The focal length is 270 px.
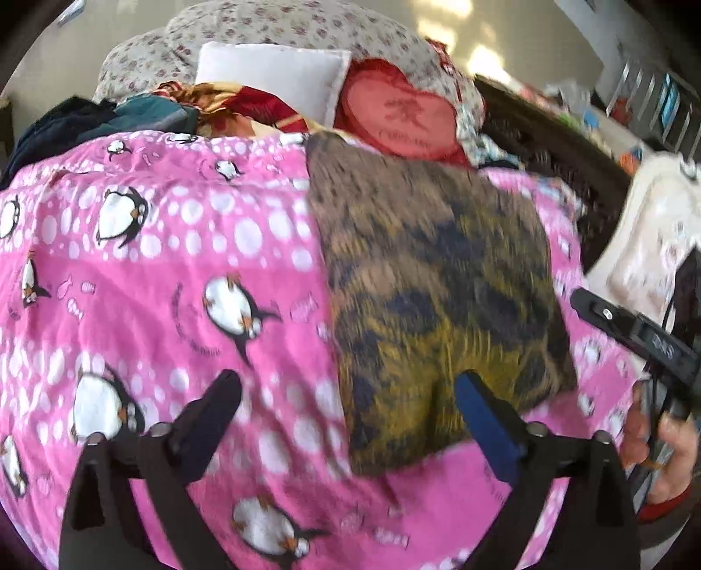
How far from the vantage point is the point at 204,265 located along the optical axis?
15.5cm

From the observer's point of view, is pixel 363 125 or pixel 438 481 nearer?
pixel 438 481

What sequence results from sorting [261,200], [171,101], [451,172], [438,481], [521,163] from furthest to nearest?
1. [521,163]
2. [171,101]
3. [451,172]
4. [261,200]
5. [438,481]

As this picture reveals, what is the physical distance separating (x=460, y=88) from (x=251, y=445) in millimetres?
1071

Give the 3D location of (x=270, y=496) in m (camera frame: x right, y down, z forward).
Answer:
(-0.042, 0.107, 0.110)

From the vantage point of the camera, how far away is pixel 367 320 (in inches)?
5.18

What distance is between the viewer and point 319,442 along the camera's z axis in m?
0.14

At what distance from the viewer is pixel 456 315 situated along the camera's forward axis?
0.14 metres

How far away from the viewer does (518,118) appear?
2.417 ft

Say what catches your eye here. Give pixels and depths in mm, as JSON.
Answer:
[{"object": "brown patterned garment", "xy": [438, 281], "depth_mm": 145}]

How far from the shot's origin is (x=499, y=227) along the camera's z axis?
0.608 ft

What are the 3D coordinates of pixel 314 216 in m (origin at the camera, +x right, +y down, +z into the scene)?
(-0.023, -0.053, 0.176)

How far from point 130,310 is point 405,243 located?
7.02 inches

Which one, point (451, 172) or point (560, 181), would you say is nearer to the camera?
point (451, 172)

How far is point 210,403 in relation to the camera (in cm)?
8.1

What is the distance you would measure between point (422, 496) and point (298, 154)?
1.285ft

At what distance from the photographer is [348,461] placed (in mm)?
130

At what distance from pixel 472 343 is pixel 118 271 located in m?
0.23
